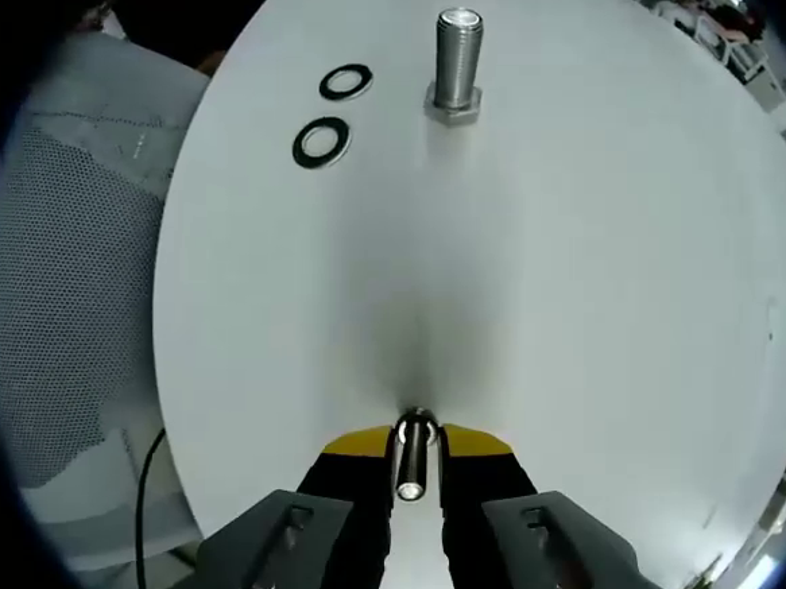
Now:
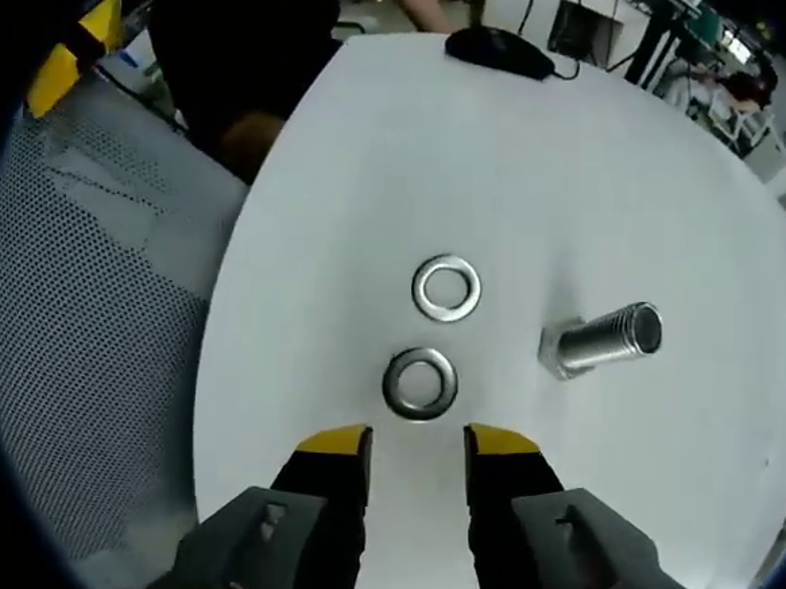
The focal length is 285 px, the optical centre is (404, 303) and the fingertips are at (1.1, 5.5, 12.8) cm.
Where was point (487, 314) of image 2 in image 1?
[379, 90]
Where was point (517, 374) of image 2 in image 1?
[407, 130]
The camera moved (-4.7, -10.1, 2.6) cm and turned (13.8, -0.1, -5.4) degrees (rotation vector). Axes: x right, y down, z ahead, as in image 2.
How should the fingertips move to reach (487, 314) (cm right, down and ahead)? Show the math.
Same point in image 1: (379, 90)
Lens distortion: too large to triangulate
Depth by eye ≈ 14.2 cm
Right of the camera ≈ 4.3 cm
Down from the camera ≈ 0.6 cm
Offset = (right, down, depth) − fingertips = (4.3, 0.6, 14.2) − (1.1, 5.5, 12.8) = (3.2, -4.9, 1.4) cm
Is that point where the fingertips would close? no
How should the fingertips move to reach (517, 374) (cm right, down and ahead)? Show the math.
Same point in image 1: (407, 130)
Lens distortion: too large to triangulate
Depth by eye ≈ 13.3 cm
Right of the camera ≈ 5.7 cm
Down from the camera ≈ 3.6 cm
Offset = (right, down, depth) − fingertips = (5.7, 3.6, 13.3) − (1.1, 5.5, 12.8) = (4.6, -1.9, 0.5) cm
Is that point where the fingertips would close? no
